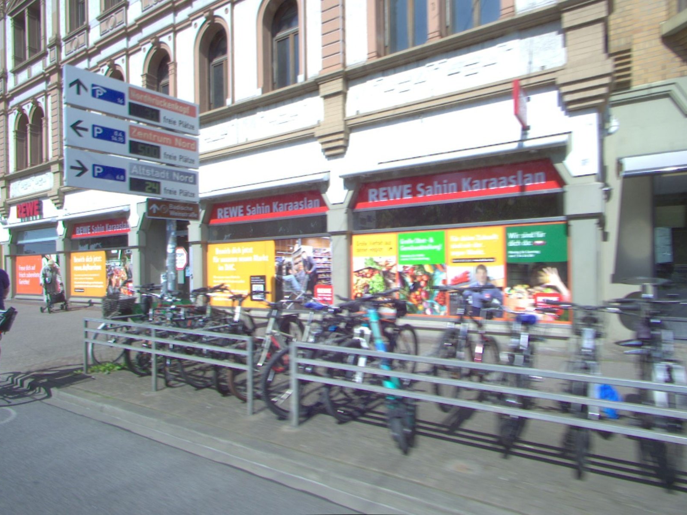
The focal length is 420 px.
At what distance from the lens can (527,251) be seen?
7138 millimetres

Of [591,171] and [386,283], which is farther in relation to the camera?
[386,283]

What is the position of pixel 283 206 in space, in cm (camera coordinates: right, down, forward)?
(-144, -117, 1016)

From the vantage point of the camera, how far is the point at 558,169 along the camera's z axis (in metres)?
6.89

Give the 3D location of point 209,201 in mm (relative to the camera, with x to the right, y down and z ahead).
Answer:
(-3579, -1442, 11364)

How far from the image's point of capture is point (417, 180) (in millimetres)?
8241

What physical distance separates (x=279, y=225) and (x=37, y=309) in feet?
27.7

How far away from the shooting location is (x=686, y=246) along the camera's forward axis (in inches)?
372

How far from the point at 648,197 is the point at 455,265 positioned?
3472mm

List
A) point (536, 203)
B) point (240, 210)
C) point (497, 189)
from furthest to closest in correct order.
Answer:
point (536, 203)
point (240, 210)
point (497, 189)

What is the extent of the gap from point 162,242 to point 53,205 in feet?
19.0

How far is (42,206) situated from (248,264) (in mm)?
10866

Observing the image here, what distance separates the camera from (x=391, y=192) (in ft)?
28.1

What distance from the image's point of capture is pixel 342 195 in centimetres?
898

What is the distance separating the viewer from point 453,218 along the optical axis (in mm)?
13363

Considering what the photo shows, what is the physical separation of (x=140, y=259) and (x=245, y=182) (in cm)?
503

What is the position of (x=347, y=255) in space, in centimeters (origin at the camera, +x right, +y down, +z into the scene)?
(9, -4, 895)

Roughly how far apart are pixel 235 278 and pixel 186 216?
359cm

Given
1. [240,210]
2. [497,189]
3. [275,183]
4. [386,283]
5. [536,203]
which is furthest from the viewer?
[536,203]

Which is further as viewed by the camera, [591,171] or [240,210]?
[240,210]

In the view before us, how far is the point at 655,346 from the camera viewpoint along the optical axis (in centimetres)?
348

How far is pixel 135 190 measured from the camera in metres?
6.98

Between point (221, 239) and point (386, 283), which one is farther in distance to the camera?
point (221, 239)
